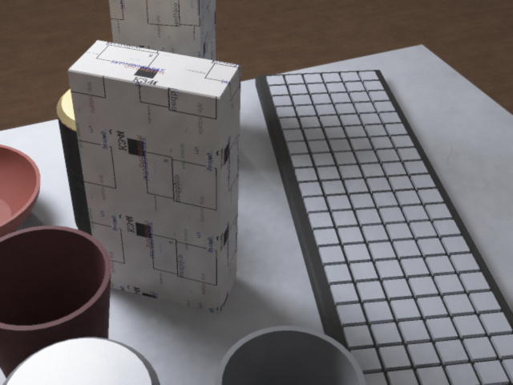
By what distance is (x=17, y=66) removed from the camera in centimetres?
206.7

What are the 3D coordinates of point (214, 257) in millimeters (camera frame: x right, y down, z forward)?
(-27, 42, 471)

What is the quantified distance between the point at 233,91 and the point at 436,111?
1.162 ft

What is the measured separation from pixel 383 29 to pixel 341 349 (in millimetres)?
2083

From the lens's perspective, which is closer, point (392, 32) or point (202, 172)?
point (202, 172)

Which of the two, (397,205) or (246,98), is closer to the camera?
(397,205)

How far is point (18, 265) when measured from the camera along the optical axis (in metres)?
0.43

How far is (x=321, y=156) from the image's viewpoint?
24.53 inches

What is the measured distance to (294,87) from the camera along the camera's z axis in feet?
2.33

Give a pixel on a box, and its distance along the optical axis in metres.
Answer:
[161,169], 0.437 metres

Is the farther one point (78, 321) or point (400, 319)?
point (400, 319)

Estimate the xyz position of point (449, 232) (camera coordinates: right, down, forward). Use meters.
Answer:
(0.147, 0.030, 0.554)

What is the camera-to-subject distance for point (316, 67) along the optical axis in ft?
2.54

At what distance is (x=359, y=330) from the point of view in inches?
18.77

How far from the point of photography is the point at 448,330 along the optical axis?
47.9 centimetres

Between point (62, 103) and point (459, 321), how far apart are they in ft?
1.01

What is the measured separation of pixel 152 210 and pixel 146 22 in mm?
167

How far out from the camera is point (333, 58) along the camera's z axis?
2164 millimetres
